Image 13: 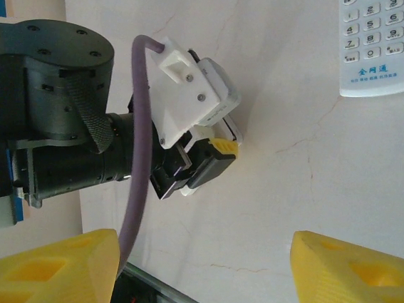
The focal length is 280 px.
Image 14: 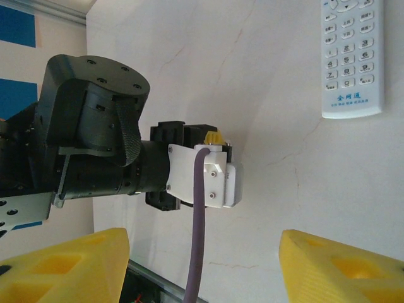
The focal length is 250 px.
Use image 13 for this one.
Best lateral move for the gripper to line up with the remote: right.
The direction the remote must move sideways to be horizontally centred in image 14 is left.
